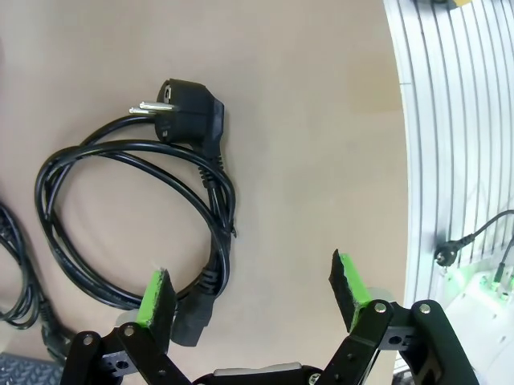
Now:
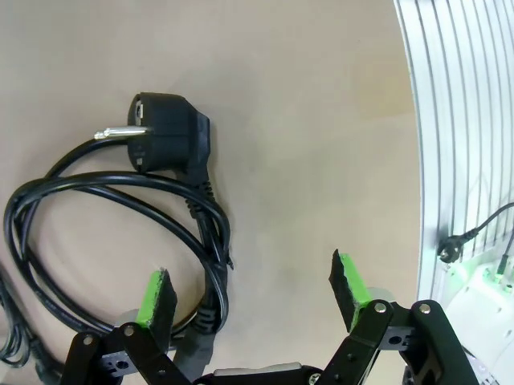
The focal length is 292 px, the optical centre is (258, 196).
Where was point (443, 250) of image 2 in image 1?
[440, 253]
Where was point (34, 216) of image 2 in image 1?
[64, 180]
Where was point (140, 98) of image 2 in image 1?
[169, 83]
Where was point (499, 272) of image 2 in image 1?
[495, 280]
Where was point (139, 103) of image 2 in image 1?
[168, 87]
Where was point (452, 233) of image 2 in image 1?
[449, 239]
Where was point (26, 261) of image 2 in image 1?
[50, 222]
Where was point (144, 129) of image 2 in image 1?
[171, 106]
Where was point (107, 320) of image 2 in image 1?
[117, 283]
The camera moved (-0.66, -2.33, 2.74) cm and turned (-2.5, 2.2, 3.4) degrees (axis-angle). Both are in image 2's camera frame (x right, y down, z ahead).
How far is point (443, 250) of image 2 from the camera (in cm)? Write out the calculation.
Same point in image 1: (440, 253)
Lens distortion: too large to triangulate
Depth: about 35.0 cm
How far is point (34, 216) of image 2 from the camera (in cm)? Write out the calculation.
Same point in image 1: (64, 180)
Lens distortion: too large to triangulate
Depth: about 15.6 cm
